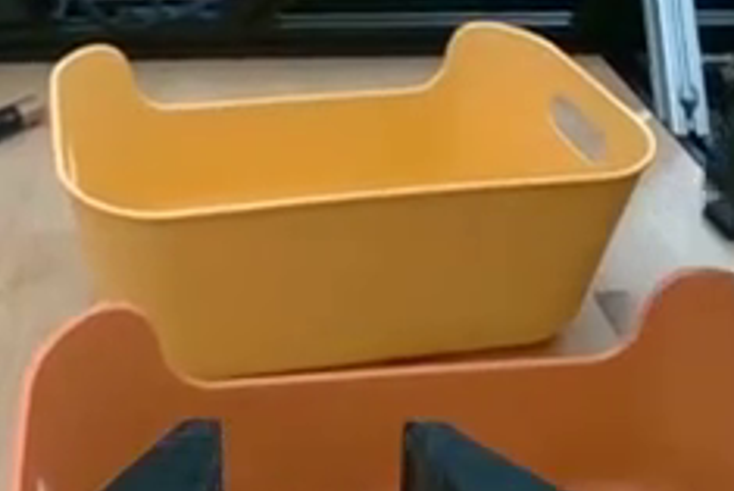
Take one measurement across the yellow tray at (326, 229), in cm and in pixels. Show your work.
True size ≈ 18.1 cm
Edge pixels: (75, 218), (636, 182)
Size in the image = √((636 - 75)² + (218 - 182)²) = 562 px
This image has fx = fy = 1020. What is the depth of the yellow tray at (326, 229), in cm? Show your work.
Depth = focal length × true size / size in the image = 1020 × 18.1 / 562 = 32.9 cm
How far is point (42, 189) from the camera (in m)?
0.477
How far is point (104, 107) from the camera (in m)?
0.424
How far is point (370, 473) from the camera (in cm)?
30.0
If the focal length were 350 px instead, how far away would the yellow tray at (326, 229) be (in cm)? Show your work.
Depth = focal length × true size / size in the image = 350 × 18.1 / 562 = 11.3 cm
